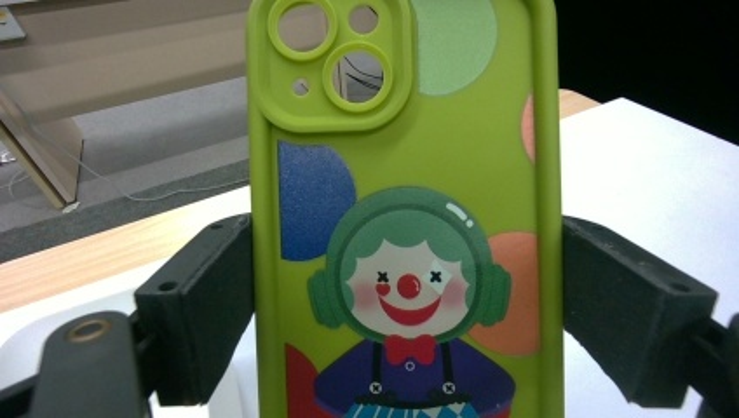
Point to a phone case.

column 405, row 216

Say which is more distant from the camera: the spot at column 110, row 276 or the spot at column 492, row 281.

spot at column 110, row 276

